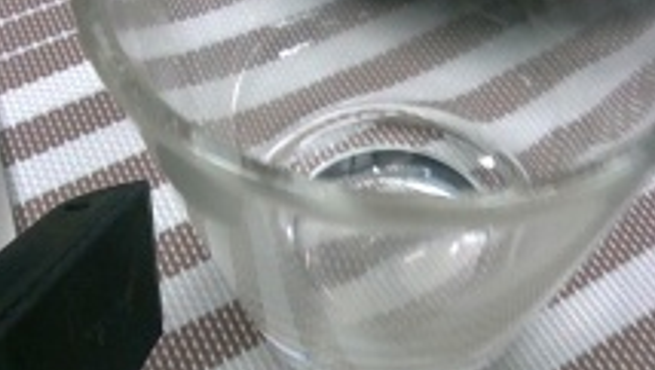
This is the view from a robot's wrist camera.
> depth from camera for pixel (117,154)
Estimated at 16.4 centimeters.
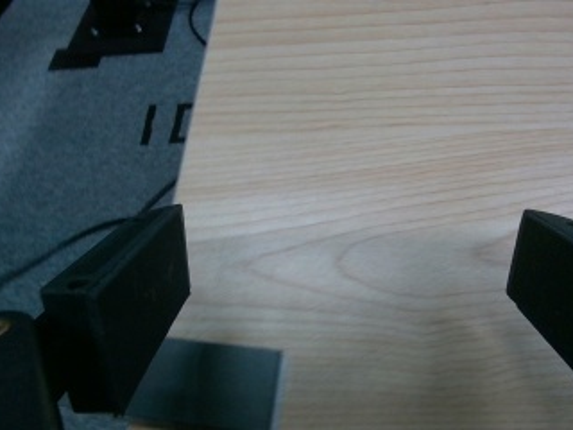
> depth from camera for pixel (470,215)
Estimated at 12.3 centimeters.
